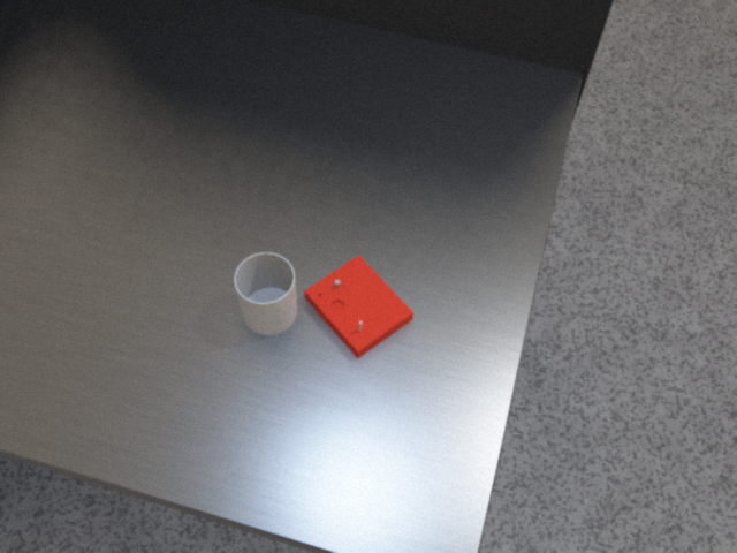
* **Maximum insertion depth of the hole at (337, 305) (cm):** 0.5
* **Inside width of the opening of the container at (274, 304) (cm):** 7.8
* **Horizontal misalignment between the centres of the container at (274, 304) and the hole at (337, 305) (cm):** 9.8
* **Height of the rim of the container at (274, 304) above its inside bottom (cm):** 8.7
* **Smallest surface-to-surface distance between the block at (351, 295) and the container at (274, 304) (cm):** 1.4
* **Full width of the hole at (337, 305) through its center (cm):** 1.9
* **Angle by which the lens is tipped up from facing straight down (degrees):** 32
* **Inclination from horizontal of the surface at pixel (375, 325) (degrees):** 0
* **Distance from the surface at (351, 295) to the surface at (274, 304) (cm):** 13.0
